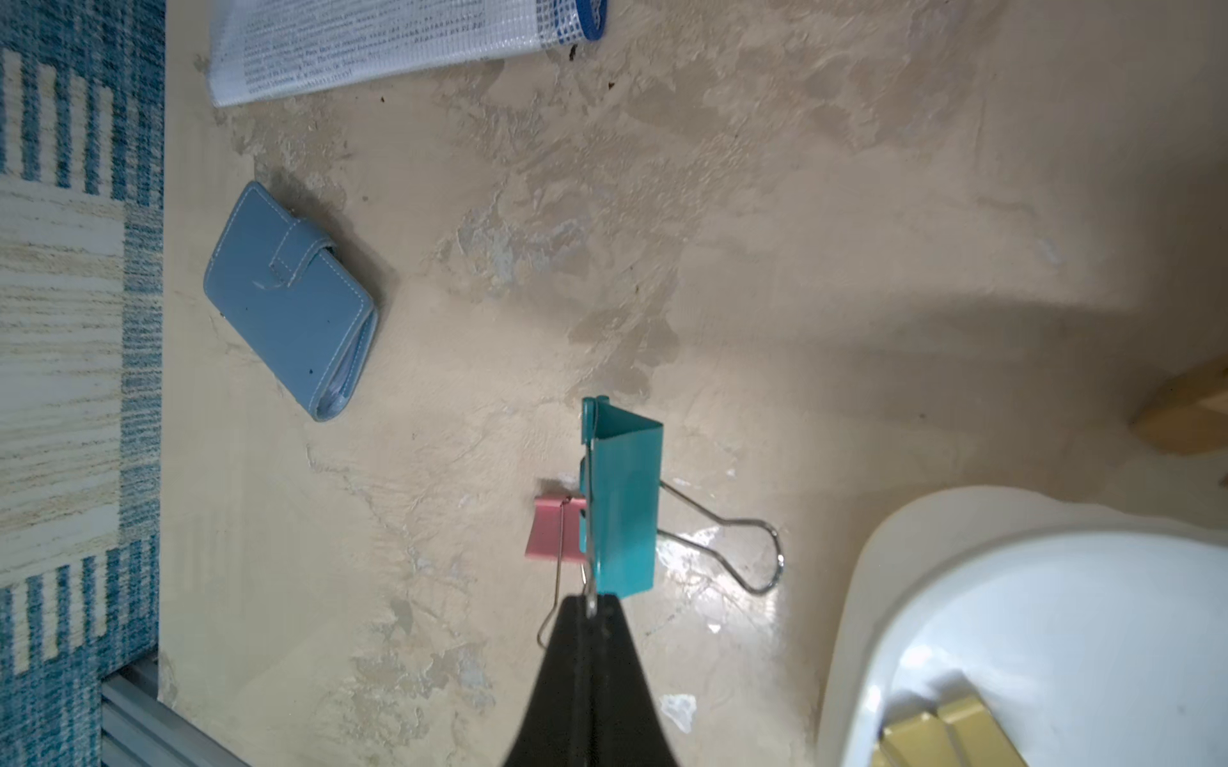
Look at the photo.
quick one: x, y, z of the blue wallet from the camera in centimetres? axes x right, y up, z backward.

-14.8, 3.4, -21.2

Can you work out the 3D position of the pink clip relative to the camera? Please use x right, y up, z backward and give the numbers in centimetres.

-1.8, -6.5, -18.7

